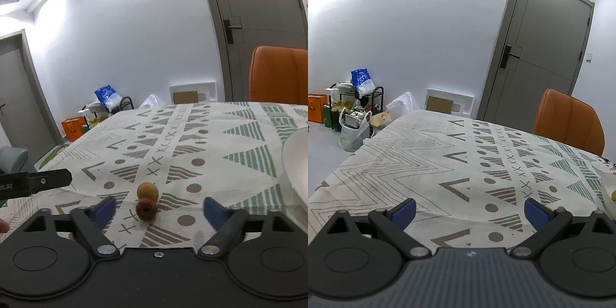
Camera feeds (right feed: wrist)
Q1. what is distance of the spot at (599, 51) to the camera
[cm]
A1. 102.5 centimeters

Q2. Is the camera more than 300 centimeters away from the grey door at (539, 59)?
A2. no

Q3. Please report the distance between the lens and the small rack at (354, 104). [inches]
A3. 60.8 inches

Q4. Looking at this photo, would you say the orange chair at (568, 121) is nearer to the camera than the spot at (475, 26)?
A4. yes

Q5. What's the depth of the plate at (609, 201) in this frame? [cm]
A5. 23.8 centimeters

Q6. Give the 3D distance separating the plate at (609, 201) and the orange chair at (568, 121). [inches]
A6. 24.9 inches

